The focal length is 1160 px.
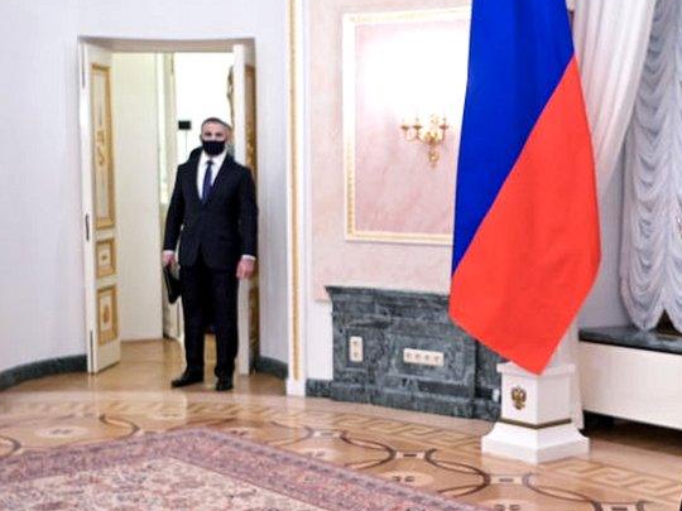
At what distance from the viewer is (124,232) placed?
30.2 feet

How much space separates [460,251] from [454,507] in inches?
50.5

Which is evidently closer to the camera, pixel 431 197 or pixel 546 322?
pixel 546 322

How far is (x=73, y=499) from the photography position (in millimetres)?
4592

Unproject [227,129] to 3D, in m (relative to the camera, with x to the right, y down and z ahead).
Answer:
(-0.72, -0.80, 7.40)

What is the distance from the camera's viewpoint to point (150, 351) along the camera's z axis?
8.69m

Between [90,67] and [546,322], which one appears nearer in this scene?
[546,322]

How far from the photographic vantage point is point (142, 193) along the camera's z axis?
9176mm

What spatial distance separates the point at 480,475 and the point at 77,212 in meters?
3.81

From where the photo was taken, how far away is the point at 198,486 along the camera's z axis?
479 centimetres

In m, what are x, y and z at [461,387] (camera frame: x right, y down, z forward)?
(0.66, 0.72, 6.26)

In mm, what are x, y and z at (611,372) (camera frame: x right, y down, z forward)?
(1329, 576, 5640)

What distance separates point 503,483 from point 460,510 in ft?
1.60

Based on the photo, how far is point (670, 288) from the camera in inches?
219

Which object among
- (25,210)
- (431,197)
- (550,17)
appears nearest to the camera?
(550,17)

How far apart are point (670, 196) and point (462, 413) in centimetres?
162

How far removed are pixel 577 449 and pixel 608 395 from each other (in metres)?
0.43

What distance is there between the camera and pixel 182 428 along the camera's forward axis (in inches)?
235

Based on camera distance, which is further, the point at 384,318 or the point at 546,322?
the point at 384,318

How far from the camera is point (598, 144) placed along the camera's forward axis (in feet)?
17.1

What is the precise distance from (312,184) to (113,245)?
6.31ft

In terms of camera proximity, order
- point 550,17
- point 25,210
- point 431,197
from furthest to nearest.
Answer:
point 25,210 > point 431,197 > point 550,17

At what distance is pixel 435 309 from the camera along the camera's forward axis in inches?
248
